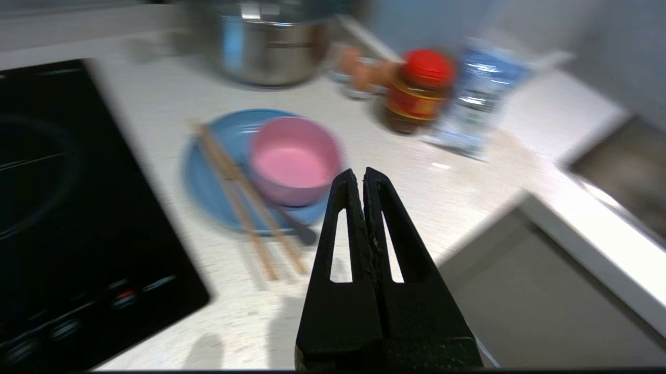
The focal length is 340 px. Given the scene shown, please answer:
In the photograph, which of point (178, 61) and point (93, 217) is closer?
point (93, 217)

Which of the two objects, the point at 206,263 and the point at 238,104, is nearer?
the point at 206,263

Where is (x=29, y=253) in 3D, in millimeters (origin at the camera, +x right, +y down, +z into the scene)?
(-301, 62, 335)

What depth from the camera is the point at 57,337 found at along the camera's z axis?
0.967 ft

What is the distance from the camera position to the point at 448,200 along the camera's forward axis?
1.528ft

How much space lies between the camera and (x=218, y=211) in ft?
1.294

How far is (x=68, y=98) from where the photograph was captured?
0.469 meters

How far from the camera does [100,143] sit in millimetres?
430

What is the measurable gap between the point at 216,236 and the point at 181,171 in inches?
4.28

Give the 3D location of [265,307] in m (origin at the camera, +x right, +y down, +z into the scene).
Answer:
(-0.068, 0.119, 0.346)

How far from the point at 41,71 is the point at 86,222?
0.298 metres

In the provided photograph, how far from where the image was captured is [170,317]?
0.320 meters

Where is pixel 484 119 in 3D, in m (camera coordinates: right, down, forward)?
(0.226, -0.107, 0.503)

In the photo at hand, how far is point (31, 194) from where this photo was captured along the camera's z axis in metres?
0.373

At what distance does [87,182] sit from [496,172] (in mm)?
546

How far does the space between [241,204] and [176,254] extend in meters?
0.091

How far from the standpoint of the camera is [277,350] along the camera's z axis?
322 mm

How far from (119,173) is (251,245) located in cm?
18.6

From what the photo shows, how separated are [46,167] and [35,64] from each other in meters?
0.218

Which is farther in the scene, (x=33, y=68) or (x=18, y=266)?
(x=33, y=68)

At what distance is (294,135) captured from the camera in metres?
0.446
